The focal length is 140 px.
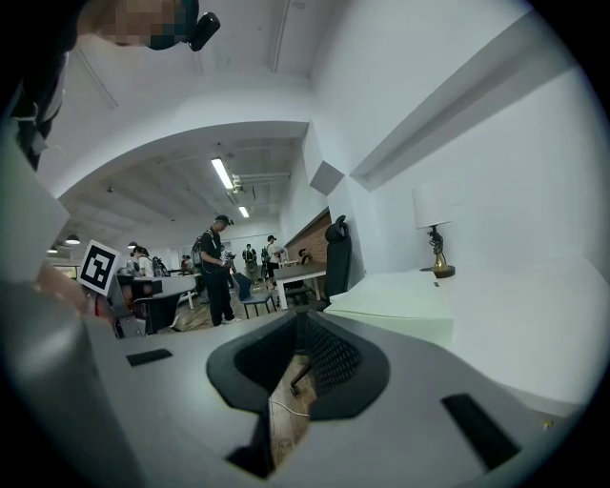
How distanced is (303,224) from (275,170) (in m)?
1.770

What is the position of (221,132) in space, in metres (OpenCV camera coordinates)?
(-0.770, -1.016, 1.020)

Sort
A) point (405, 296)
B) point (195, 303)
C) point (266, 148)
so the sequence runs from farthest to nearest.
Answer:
point (195, 303)
point (266, 148)
point (405, 296)

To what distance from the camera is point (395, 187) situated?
0.796 m

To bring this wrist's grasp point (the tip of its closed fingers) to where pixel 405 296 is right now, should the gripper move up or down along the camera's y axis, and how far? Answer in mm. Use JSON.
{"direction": "down", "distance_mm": 71}

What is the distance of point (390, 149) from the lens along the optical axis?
0.702m

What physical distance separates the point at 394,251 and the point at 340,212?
532mm

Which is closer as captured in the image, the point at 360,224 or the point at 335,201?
the point at 360,224

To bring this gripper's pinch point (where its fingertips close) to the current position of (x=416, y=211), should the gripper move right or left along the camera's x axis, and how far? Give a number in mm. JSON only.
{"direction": "right", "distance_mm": 485}

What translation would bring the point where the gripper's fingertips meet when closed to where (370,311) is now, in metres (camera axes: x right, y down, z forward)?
(0.134, 0.082, 0.144)

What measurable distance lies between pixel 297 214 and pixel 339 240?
2050 mm

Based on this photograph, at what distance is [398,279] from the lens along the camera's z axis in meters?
0.408

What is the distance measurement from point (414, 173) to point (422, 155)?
4.38 inches

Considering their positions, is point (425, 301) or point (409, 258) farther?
point (409, 258)

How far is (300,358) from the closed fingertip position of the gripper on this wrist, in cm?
141.9

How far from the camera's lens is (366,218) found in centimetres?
100.0

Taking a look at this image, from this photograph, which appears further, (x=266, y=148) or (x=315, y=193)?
(x=266, y=148)

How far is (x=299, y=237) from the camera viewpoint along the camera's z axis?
350.2 centimetres

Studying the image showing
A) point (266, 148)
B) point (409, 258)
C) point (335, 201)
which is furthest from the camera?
point (266, 148)

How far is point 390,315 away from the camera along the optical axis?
0.703 ft

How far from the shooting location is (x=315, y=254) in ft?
8.623

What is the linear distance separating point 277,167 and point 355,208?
2.900m

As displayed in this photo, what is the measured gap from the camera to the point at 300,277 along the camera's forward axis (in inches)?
58.90

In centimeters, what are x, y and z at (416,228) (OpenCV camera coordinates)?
(48.7, -6.0, 53.2)

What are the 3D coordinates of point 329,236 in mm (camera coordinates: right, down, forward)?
(198, -42, 1165)

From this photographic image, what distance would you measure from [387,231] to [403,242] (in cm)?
15.3

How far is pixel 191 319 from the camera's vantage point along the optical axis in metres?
2.149
